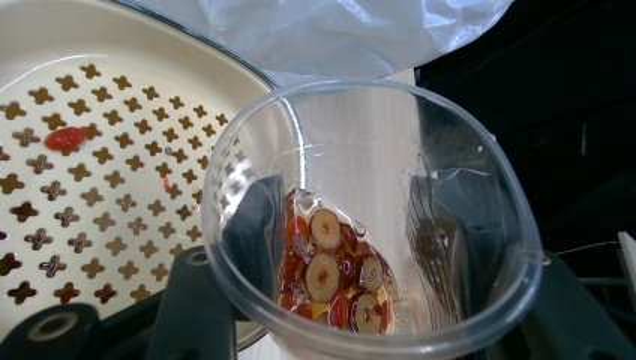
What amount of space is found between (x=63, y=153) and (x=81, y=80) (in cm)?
3.5

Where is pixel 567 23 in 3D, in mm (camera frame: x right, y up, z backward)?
(947, 593, -1224)

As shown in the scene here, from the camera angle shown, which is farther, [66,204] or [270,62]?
[270,62]

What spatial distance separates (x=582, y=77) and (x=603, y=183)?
1.734 ft

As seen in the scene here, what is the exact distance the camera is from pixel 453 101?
5.381 feet

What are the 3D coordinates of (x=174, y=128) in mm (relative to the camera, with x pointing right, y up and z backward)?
(-72, 26, -163)

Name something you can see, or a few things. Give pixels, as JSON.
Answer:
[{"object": "clear cup", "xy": [374, 218]}]

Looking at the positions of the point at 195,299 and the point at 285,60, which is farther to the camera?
the point at 285,60

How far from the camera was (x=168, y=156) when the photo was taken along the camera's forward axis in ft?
0.518

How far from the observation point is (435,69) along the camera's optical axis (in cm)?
166.3

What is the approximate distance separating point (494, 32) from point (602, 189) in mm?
855

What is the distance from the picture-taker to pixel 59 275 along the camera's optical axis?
0.121 metres

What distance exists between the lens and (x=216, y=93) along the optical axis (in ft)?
0.585

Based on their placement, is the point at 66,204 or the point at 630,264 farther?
the point at 630,264

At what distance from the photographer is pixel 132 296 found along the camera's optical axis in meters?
0.135

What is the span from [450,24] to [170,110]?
0.521 feet

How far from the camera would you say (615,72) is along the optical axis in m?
1.175

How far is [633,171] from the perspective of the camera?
4.387ft
